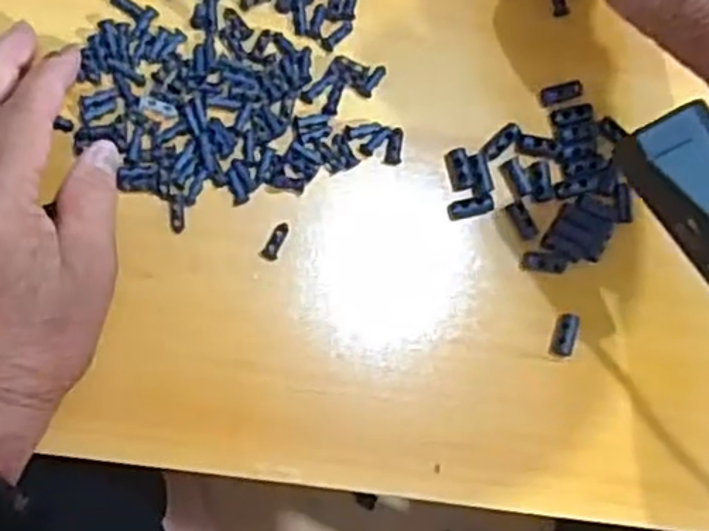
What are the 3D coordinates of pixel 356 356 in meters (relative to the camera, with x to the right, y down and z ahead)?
(0.000, 0.040, 0.383)

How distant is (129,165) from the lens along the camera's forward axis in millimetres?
368

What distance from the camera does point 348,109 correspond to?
39.2 cm

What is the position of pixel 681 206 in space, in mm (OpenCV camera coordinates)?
(118, -22, 326)

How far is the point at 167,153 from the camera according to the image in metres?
0.372

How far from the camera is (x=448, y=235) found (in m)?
0.395

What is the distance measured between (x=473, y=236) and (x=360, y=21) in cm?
11.2

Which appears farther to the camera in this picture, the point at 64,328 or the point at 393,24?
the point at 393,24

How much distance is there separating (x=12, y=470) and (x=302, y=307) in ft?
0.458

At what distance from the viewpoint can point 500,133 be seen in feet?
1.329

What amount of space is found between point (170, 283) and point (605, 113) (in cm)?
21.8

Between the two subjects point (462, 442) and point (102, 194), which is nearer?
point (102, 194)

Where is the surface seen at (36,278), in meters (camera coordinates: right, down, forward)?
(-0.116, 0.005, 0.305)

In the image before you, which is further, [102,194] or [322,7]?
[322,7]

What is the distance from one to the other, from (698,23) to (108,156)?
0.772 ft

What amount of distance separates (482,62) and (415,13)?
0.128 ft

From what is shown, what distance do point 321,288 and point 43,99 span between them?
143 millimetres

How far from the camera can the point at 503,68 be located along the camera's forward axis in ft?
1.356

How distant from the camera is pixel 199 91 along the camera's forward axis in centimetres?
37.9

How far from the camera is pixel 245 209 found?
37.8 cm

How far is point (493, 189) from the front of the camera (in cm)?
39.9
